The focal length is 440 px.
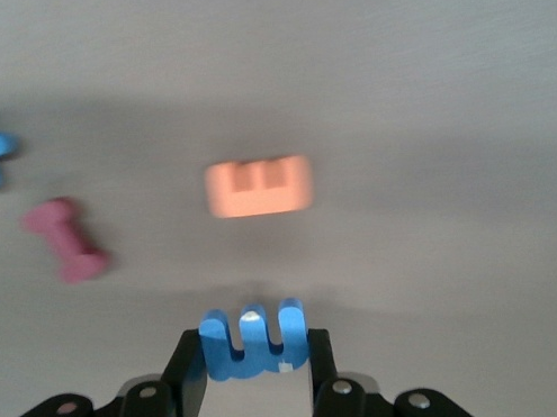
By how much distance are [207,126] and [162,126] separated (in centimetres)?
1.7

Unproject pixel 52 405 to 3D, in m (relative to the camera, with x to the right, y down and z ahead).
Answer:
(-0.056, 0.048, 0.109)

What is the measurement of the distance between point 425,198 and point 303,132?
5.4 cm

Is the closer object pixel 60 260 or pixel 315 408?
pixel 315 408

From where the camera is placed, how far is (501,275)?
17.8 cm

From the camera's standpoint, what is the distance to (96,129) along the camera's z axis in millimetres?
160

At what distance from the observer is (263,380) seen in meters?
0.19

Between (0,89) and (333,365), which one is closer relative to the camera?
(333,365)

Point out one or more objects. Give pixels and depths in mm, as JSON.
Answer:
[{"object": "dark red letter", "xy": [65, 241], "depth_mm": 163}]

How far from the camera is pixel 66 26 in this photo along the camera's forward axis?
0.491ft

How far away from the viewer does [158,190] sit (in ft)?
0.55

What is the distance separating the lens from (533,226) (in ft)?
0.56

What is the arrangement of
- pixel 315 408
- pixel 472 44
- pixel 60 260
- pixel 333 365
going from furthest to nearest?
pixel 60 260 → pixel 472 44 → pixel 333 365 → pixel 315 408

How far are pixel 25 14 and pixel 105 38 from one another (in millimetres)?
28

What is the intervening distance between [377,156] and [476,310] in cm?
7.9

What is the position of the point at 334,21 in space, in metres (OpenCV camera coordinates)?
(0.020, -0.066, 0.150)

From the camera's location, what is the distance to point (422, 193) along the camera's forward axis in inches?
6.60

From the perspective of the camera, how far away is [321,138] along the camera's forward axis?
16.1cm
